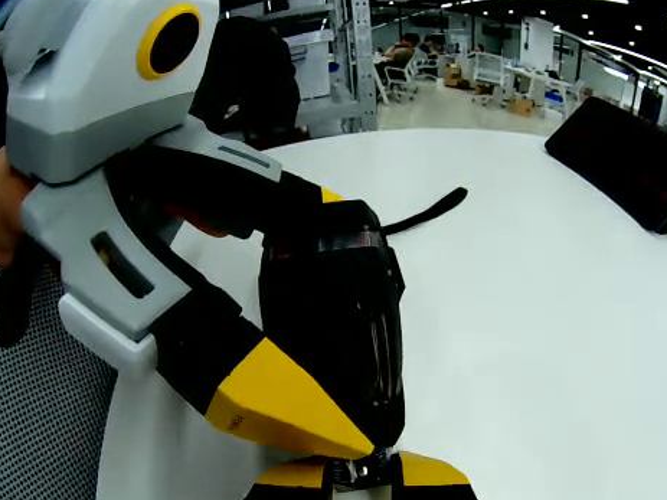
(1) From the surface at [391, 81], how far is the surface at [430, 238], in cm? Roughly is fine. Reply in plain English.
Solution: They're about 376 cm apart.
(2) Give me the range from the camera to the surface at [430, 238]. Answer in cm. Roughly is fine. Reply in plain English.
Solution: It's 22 cm away.
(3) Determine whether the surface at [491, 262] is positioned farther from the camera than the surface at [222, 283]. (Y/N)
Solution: N.
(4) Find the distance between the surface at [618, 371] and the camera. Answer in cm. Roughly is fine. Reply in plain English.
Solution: Its depth is about 11 cm.
